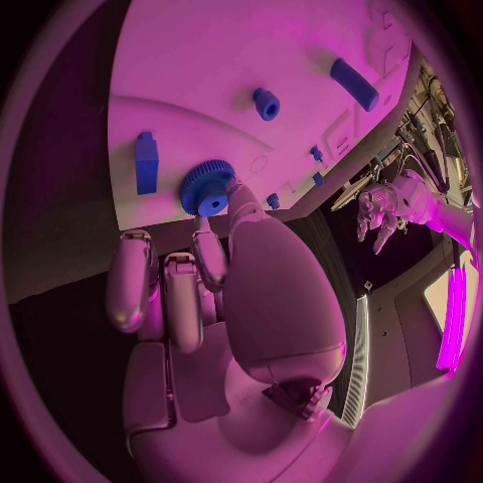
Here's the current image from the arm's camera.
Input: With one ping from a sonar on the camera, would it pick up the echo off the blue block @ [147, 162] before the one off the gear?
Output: yes
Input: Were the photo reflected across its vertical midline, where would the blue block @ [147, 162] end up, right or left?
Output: right
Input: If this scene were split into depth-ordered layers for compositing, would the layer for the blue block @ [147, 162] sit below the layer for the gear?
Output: no
